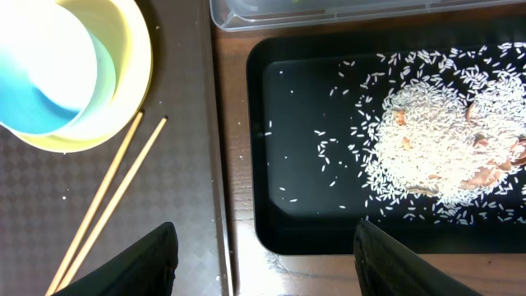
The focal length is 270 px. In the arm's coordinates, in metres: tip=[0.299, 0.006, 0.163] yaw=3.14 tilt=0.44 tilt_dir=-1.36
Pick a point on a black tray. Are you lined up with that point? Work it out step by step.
Black tray: pixel (304, 227)
Going straight down, the gripper lands at: (278, 182)
Error right in the image ≈ 0.026 m
Error up in the image ≈ -0.045 m
Image right, in the arm's axes = (cos(yaw), sin(yaw)) = (cos(3.14), sin(3.14)) = (-1.000, 0.002)
Image up, in the arm's axes = (-sin(yaw), cos(yaw)) = (-0.002, -1.000)
Move = error right × image right + error up × image up = 0.026 × (-1.000, 0.002) + (-0.045) × (-0.002, -1.000) = (-0.026, 0.045) m
Goal = tip + move = (0.299, 0.006) + (-0.026, 0.045) = (0.273, 0.051) m
Distance to move = √((-0.026)² + 0.045²) = 0.052 m
Lined up (within 0.02 m)? 0.052 ≥ 0.02, so no
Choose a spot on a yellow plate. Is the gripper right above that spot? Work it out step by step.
Yellow plate: pixel (112, 19)
Going straight down, the gripper lands at: (278, 182)
Error right in the image ≈ -0.171 m
Error up in the image ≈ 0.166 m
Image right, in the arm's axes = (cos(yaw), sin(yaw)) = (cos(3.14), sin(3.14)) = (-1.000, 0.002)
Image up, in the arm's axes = (-sin(yaw), cos(yaw)) = (-0.002, -1.000)
Move = error right × image right + error up × image up = -0.171 × (-1.000, 0.002) + 0.166 × (-0.002, -1.000) = (0.171, -0.166) m
Goal = tip + move = (0.299, 0.006) + (0.171, -0.166) = (0.470, -0.160) m
Distance to move = √(0.171² + (-0.166)²) = 0.238 m
Lined up (within 0.02 m)? 0.238 ≥ 0.02, so no
